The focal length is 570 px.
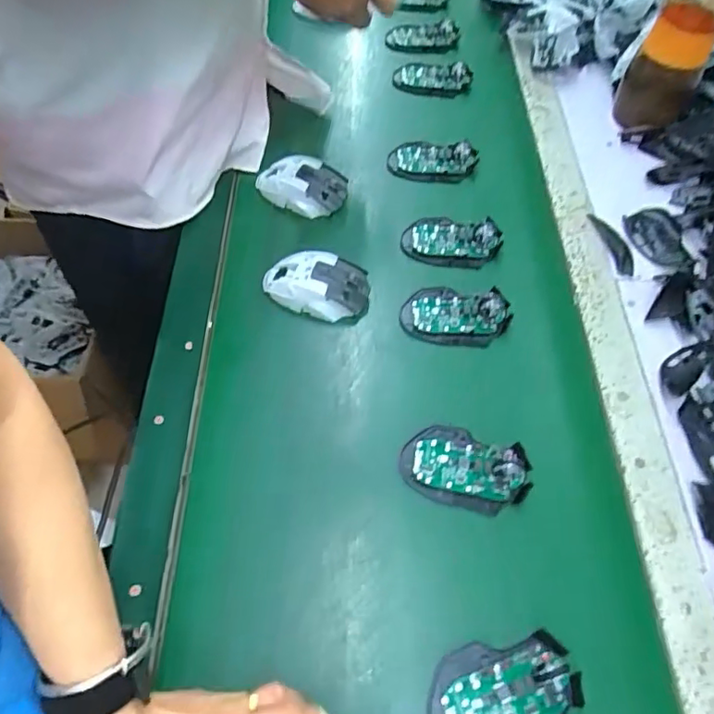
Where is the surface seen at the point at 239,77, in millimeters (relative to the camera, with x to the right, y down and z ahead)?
(-133, -316, 643)

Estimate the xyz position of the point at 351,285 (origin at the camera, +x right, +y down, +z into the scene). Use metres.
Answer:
(-0.005, -0.077, 0.611)

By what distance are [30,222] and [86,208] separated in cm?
61.3

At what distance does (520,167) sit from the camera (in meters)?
0.779

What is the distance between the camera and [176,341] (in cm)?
60.2

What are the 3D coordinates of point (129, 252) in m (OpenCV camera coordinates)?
(-0.271, -0.125, 0.677)

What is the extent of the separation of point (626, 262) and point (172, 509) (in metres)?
0.564

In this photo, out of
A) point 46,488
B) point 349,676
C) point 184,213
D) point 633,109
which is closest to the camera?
point 46,488

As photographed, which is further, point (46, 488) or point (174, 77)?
point (174, 77)

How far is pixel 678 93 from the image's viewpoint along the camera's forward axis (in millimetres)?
758

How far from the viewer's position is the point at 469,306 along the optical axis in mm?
613

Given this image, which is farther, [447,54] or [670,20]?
[447,54]

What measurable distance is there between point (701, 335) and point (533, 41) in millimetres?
536

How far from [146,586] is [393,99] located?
28.36 inches

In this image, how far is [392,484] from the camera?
51.4 centimetres

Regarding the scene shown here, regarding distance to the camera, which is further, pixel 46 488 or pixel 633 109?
pixel 633 109

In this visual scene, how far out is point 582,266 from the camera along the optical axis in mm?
669

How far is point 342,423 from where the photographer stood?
55.1 cm

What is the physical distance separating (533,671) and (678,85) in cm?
73.9

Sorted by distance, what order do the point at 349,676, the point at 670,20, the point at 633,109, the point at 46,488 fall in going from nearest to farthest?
the point at 46,488 → the point at 349,676 → the point at 670,20 → the point at 633,109

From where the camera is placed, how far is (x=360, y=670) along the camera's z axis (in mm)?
439

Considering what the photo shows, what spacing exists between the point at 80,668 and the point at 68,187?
0.499 metres

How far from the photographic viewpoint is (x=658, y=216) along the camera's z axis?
2.308 feet
